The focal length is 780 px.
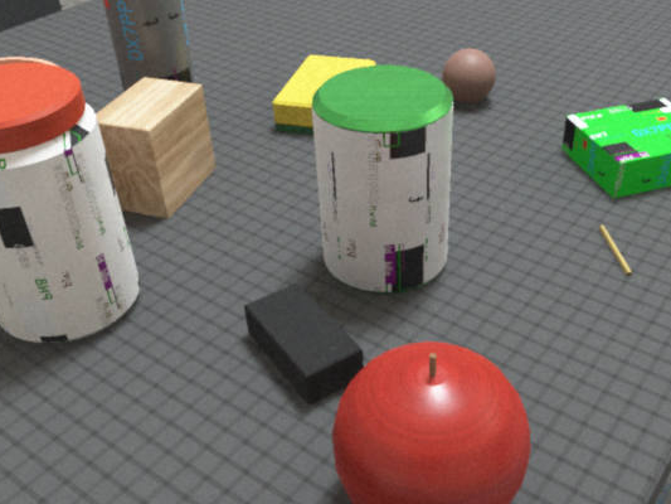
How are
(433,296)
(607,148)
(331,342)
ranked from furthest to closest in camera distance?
(607,148), (433,296), (331,342)

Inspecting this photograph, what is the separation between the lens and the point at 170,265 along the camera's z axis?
480mm

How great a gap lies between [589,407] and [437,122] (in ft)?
0.519

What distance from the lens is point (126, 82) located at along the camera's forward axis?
57.8 centimetres

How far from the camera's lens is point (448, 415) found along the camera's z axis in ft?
0.919

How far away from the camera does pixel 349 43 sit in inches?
29.37

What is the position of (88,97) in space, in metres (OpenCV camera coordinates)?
(-0.207, -0.130, 0.675)

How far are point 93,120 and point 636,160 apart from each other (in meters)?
0.331

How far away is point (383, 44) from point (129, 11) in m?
0.274

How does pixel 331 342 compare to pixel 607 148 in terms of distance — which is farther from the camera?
pixel 607 148

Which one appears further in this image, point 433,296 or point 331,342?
point 433,296

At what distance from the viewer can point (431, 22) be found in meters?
0.782

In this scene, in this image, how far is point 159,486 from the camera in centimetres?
34.9

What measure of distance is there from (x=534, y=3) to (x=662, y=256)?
0.442 metres

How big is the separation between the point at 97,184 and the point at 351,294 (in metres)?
0.149

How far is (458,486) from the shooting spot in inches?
10.87

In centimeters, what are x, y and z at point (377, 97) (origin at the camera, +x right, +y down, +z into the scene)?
(2.1, -7.9, 40.1)

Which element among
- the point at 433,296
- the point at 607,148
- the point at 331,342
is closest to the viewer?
the point at 331,342

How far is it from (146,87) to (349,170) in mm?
198

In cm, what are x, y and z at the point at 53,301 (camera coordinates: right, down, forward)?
(-14.2, 2.5, 40.6)

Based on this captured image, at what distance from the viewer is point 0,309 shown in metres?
0.417

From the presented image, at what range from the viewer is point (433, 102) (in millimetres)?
394
